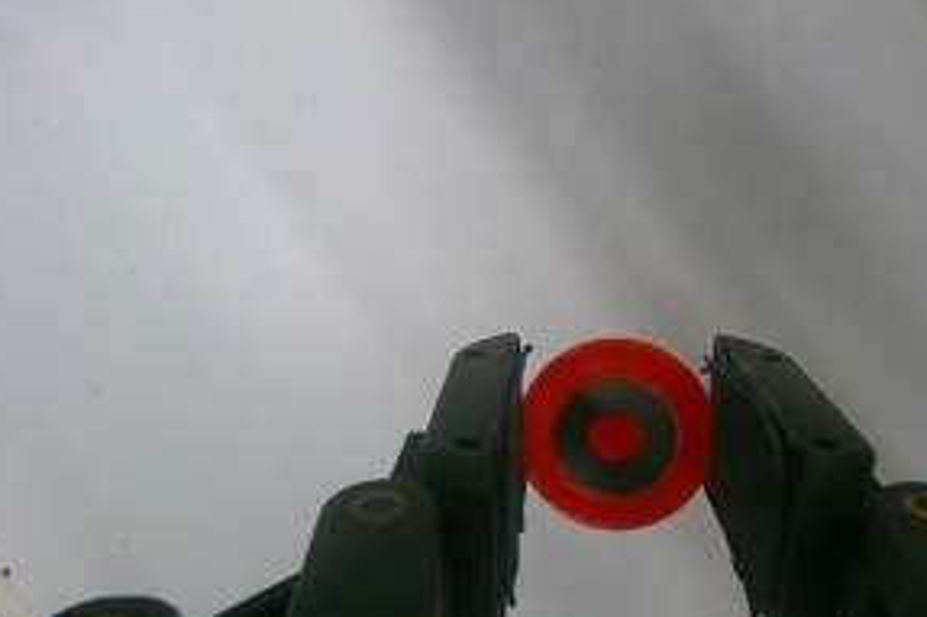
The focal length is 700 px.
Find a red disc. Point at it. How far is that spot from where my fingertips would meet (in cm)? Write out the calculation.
Where the fingertips would meet: at (615, 431), depth ≈ 11.2 cm
Red disc: at (615, 360), depth ≈ 8.7 cm
Ahead = object depth − fingertip depth = 8.7 − 11.2 = -2.5 cm
Right of the fingertips ≈ -0.2 cm
Down from the fingertips ≈ -1.1 cm
Straight-line distance = √(ahead² + right² + down²) = √((-2.5)² + (-0.2)² + (-1.1)²) = 2.7 cm
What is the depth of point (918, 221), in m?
0.165
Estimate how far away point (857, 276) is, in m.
0.165
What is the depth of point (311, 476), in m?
0.170
